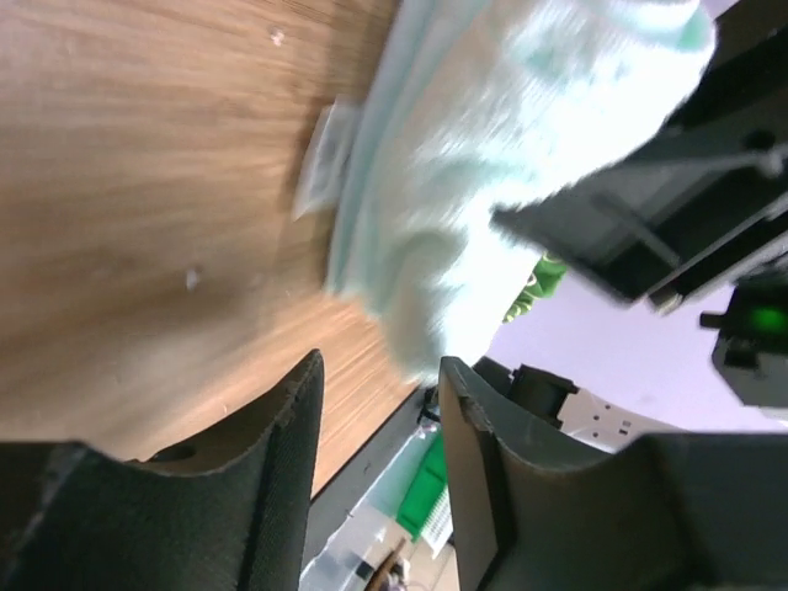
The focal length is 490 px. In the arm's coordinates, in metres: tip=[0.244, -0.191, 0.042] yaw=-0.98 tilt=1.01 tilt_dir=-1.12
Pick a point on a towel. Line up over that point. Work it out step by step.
Towel: at (501, 101)
Where the gripper would land: (291, 304)
Error right in the picture ≈ 0.047 m
Error up in the picture ≈ 0.063 m
Picture right, in the arm's axes = (cos(yaw), sin(yaw)) = (cos(-0.98), sin(-0.98)) = (0.557, -0.830)
Picture up, in the arm's axes = (-sin(yaw), cos(yaw)) = (0.830, 0.557)
Move = error right × picture right + error up × picture up = 0.047 × (0.557, -0.830) + 0.063 × (0.830, 0.557) = (0.078, -0.004) m
Target = tip + move = (0.244, -0.191) + (0.078, -0.004) = (0.322, -0.195) m
Length of the move = √(0.078² + (-0.004)²) = 0.078 m
Already lined up (within 0.02 m)? 0.078 ≥ 0.02, so no
